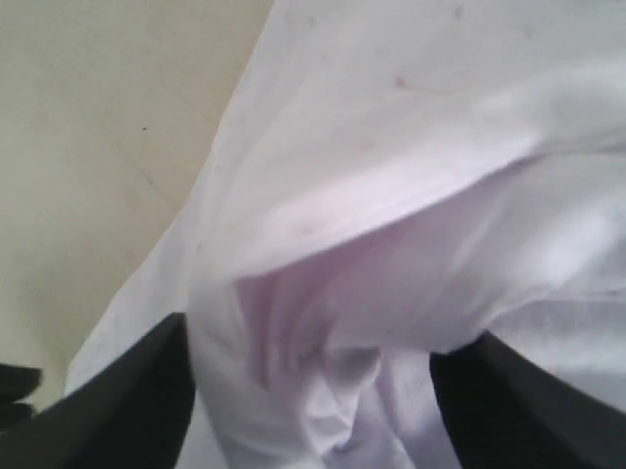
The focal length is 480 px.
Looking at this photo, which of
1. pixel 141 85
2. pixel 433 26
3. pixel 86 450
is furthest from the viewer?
pixel 141 85

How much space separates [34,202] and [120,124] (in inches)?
2.74

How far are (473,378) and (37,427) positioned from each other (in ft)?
0.262

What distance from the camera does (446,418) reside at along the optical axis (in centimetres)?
12.0

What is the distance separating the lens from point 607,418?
0.234 ft

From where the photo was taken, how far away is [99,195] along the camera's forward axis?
24.9 centimetres

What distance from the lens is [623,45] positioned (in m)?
0.158

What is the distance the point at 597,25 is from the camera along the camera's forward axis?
0.541ft

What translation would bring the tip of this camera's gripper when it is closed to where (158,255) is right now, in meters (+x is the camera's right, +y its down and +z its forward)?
(-0.072, -0.012, 0.110)

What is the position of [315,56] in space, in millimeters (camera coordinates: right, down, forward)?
(2, -67, 206)

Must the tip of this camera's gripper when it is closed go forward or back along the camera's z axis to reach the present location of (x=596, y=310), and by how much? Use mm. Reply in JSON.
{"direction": "forward", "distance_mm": 28}

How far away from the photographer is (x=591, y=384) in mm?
149

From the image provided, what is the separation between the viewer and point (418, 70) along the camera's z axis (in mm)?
185

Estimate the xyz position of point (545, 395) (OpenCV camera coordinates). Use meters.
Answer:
(0.038, 0.029, 0.079)

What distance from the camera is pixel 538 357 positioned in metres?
0.151

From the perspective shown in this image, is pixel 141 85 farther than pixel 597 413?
Yes

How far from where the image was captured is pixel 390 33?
19.4 cm

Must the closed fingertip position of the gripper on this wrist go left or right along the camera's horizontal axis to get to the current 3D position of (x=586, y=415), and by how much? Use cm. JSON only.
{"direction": "right", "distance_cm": 4.1}

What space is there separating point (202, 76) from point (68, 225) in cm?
10.7

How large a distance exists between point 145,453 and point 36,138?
230 mm

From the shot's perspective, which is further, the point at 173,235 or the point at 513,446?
the point at 173,235

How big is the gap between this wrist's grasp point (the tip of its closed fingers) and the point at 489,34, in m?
0.132

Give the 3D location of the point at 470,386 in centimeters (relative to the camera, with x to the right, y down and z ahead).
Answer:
(3.4, 3.7, 10.3)

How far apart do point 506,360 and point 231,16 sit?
196 millimetres

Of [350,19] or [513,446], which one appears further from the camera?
[350,19]

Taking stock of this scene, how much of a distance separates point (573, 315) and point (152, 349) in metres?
0.123

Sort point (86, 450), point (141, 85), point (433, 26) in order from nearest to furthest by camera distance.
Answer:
1. point (86, 450)
2. point (433, 26)
3. point (141, 85)
